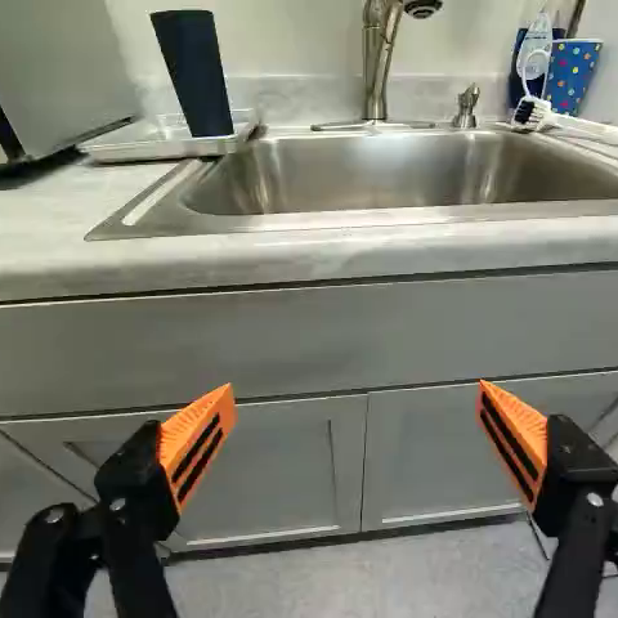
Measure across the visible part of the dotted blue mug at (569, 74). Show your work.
Real size ~ 7.9 cm
Opposite edges: (548, 69), (591, 79)
Size in pixels = sqrt((591 - 548)**2 + (79 - 69)**2) = 44 px
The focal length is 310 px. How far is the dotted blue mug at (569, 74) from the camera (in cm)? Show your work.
Distance from the camera = focal length * real size / size in pixels = 310 * 7.9 / 44 = 55.7 cm
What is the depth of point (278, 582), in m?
0.702
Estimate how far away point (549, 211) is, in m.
0.292
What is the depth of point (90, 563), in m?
0.106
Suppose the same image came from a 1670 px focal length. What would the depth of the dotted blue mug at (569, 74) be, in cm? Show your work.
Distance from the camera = focal length * real size / size in pixels = 1670 * 7.9 / 44 = 299.8 cm
